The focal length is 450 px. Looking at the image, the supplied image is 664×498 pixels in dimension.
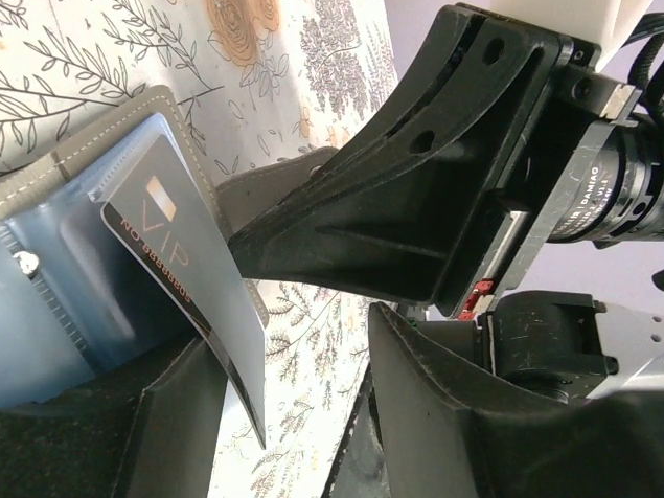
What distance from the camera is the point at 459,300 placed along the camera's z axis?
166 mm

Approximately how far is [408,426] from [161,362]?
51 mm

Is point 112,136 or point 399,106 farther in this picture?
point 399,106

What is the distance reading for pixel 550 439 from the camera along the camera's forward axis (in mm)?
44

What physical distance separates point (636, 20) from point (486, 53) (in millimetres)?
44

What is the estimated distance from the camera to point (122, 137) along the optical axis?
12.2 cm

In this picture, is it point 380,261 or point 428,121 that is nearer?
point 428,121

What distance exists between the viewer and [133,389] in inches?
2.92

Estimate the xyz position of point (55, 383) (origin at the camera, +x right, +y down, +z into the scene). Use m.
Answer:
(-0.058, 0.028, 0.090)

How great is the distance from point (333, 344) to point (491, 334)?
15.7cm

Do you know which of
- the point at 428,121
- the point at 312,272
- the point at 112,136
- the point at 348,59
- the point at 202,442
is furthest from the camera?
the point at 348,59

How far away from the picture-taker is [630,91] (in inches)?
4.93

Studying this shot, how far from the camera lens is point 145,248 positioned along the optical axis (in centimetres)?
9.7

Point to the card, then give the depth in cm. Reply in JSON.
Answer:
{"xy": [188, 259], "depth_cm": 11.7}

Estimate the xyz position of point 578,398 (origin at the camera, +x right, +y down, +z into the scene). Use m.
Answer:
(0.179, 0.109, 0.334)

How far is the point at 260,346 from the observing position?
0.166m

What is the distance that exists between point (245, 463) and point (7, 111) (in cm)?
14.4

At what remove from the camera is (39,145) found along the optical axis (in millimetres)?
105
